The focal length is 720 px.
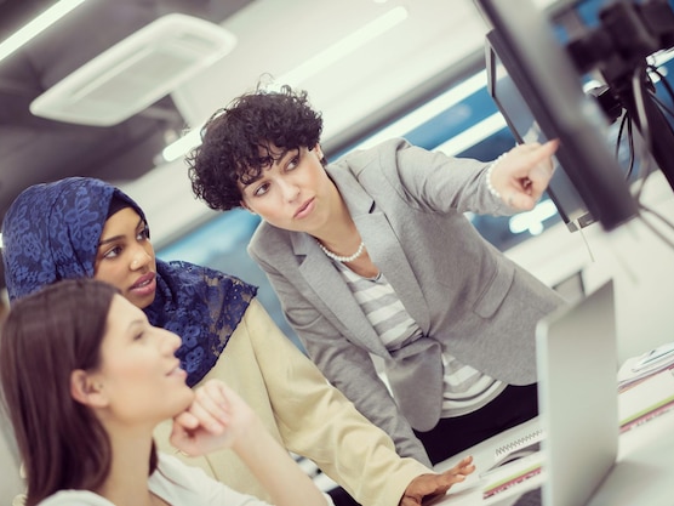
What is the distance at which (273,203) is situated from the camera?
152 centimetres

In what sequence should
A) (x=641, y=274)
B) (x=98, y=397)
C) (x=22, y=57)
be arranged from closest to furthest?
(x=98, y=397), (x=641, y=274), (x=22, y=57)

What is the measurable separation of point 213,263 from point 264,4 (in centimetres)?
116

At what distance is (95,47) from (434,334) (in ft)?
6.83

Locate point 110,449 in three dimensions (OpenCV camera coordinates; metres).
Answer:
(-0.34, 0.29, 1.07)

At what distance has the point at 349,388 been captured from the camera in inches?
66.9

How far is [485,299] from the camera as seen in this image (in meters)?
1.65

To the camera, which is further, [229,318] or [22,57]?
[22,57]

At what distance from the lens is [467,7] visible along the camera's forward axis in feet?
9.43

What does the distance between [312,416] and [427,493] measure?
0.35 meters

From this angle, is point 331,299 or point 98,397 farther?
point 331,299

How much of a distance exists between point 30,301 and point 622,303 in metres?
1.89

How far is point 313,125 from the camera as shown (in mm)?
1590

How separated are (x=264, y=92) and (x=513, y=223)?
1625 mm

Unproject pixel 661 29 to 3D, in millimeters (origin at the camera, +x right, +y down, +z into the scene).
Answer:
(382, -263, 843)

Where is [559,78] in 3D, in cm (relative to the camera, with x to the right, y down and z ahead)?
(22, -17, 71)

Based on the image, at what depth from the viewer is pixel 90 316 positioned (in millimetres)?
1036

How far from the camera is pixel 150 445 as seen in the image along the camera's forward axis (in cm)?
115

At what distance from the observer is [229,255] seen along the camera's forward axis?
3.19 metres

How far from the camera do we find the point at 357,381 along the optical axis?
1691mm

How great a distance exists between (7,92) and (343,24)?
142 centimetres

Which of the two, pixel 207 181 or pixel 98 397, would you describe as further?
pixel 207 181

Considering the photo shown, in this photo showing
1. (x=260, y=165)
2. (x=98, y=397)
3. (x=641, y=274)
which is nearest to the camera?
(x=98, y=397)
